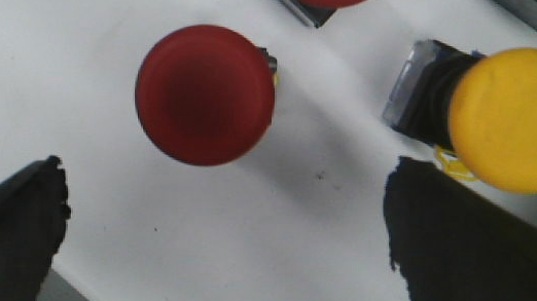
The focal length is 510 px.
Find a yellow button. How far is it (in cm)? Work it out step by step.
Position in the image: (502, 106)
Opposite edges: (502, 51), (502, 188)
Size in pixels = 188 - 51 = 137 px
True size ≈ 3.7 cm
Distance = focal length · true size / size in pixels = 510 · 3.7 / 137 = 13.8 cm
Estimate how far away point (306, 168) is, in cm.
21.4
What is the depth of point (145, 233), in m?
0.218
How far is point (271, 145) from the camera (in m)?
0.214
